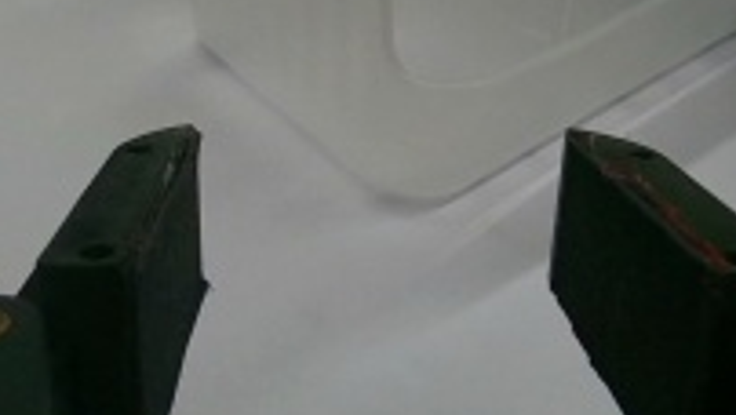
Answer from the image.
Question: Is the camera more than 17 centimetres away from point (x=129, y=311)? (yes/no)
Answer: No.

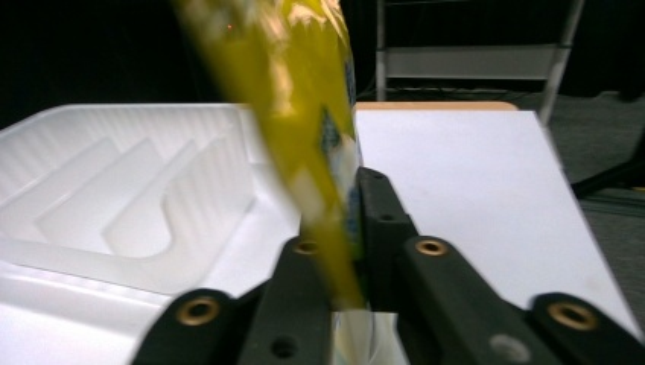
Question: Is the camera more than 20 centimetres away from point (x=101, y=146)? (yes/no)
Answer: Yes.

